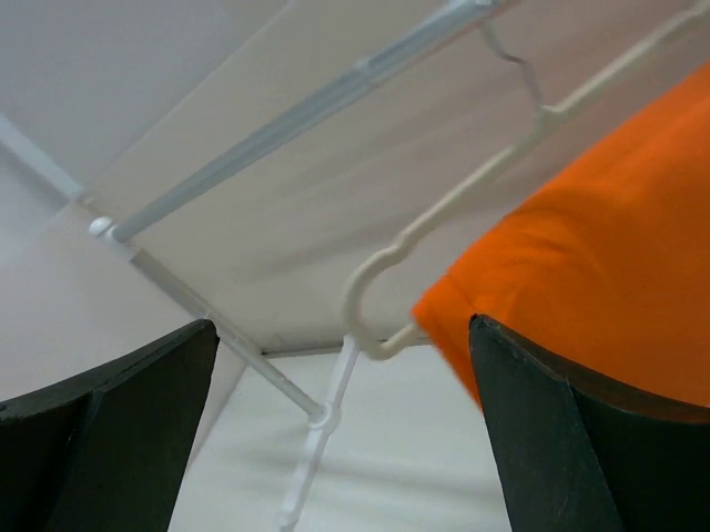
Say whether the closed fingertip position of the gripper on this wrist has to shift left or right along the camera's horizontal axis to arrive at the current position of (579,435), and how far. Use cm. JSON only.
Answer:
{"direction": "right", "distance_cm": 4.4}

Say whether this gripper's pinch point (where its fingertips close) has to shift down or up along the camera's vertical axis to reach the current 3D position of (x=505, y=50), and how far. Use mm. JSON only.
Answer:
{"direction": "up", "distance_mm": 230}

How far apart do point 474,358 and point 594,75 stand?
383mm

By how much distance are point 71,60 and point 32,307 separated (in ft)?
1.520

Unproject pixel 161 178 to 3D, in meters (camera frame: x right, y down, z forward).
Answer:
(-0.354, -0.163, 0.789)

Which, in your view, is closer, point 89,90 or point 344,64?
point 344,64

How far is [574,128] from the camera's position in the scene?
1.474ft

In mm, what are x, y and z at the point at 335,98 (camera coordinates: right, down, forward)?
(-15, -115, 294)

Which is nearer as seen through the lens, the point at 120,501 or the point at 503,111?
the point at 120,501

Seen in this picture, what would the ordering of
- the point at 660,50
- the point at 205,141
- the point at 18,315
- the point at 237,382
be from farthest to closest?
the point at 237,382, the point at 18,315, the point at 205,141, the point at 660,50

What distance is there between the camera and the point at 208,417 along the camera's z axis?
1035 mm

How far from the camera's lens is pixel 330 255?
0.766 metres

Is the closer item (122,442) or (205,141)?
(122,442)

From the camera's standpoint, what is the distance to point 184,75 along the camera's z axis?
24.01 inches

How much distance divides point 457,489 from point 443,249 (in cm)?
32.7

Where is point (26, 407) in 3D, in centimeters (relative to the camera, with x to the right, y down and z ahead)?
(-5.8, 2.4, 7.6)

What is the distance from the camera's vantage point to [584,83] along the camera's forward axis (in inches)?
16.32

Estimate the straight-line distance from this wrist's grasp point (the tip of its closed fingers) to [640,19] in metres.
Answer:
0.399

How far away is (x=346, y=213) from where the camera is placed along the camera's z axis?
0.673 meters

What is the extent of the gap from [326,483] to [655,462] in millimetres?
729

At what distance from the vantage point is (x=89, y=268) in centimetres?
91.5

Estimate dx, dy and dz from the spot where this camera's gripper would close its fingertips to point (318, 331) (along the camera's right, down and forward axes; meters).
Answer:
(-0.080, 0.121, 0.835)

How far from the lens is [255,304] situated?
3.310 ft

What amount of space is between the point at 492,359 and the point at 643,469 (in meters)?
0.066

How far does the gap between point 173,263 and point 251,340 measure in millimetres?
287

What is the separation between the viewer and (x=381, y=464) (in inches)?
26.31

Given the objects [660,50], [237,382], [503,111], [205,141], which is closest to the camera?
[660,50]
